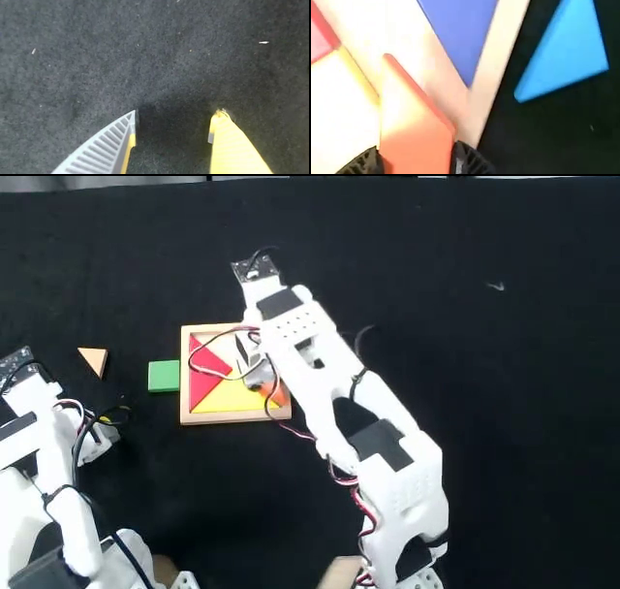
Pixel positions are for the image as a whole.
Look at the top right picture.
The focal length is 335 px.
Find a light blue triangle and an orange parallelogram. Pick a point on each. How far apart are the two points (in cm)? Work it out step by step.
Light blue triangle: at (564, 39), depth ≈ 11.8 cm
Orange parallelogram: at (414, 118), depth ≈ 11.5 cm
Offset across the image ≈ 5.9 cm
Depth offset = 11.8 - 11.5 = 0.3 cm
Total distance = √(offset across the image² + depth offset²) = √(5.9² + 0.3²) = 5.9 cm
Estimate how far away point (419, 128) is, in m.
0.12
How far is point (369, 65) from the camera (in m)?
0.13
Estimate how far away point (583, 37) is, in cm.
11.7
